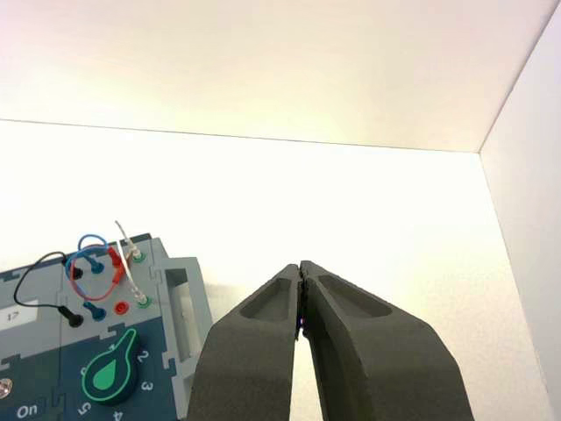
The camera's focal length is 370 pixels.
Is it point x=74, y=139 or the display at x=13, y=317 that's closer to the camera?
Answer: display at x=13, y=317
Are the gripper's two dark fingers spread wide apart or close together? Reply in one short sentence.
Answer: The two fingers are close together.
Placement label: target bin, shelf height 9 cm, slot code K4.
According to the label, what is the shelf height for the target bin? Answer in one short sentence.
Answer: The shelf height is 9 cm.
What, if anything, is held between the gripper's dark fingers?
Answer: Nothing visible
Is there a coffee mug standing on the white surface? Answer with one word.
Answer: No
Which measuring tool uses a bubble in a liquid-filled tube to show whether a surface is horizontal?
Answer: A spirit level
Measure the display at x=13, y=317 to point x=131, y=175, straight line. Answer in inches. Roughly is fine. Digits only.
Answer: 12
